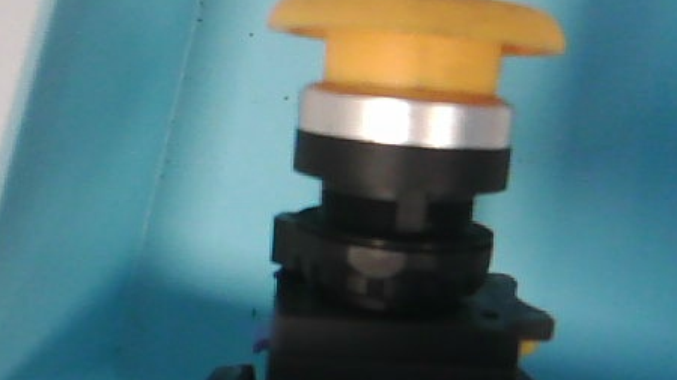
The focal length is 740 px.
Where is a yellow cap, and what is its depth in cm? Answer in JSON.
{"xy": [396, 41], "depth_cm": 9.0}
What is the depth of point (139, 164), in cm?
27.5
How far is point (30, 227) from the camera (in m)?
0.21
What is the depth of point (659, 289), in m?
0.29
